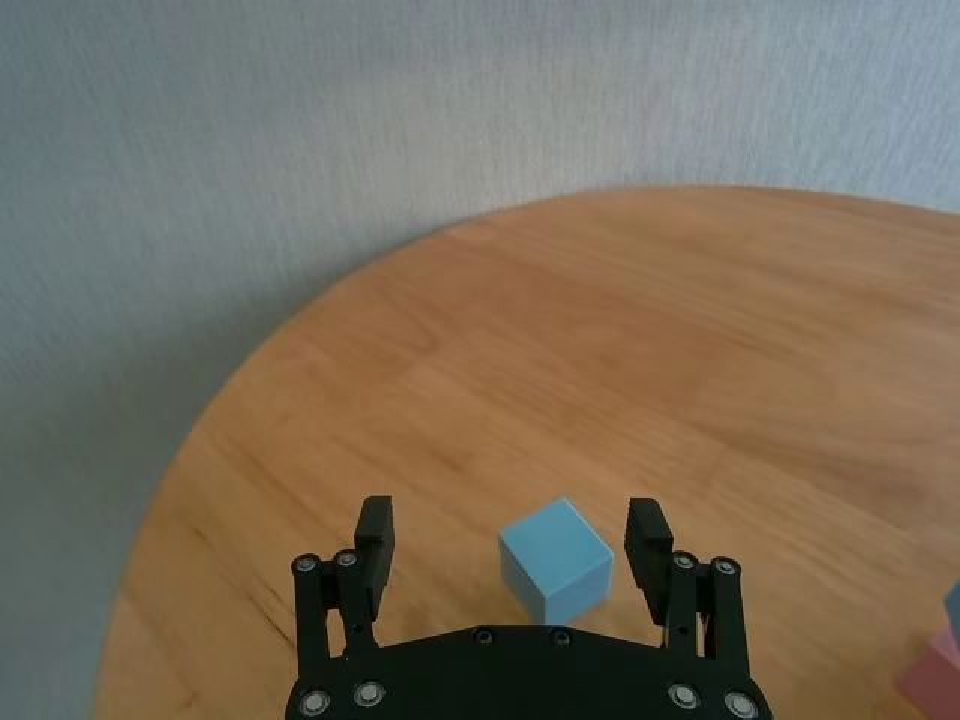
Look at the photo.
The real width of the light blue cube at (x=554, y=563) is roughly 0.039 m.
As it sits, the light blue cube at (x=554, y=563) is 0.031 m tall.
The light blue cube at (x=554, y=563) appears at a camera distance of 0.204 m.
